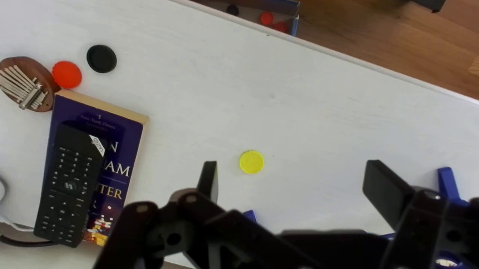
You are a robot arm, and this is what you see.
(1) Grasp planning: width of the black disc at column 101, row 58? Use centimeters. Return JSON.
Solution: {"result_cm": 3.3}
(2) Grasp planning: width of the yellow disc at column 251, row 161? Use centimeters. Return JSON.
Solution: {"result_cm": 3.3}
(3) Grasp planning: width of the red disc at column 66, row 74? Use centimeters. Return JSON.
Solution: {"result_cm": 3.3}
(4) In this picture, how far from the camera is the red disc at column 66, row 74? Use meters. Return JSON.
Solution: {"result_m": 0.322}
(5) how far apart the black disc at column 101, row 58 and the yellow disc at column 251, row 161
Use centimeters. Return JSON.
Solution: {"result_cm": 21.7}
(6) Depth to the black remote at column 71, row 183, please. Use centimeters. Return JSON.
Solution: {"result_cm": 31.3}
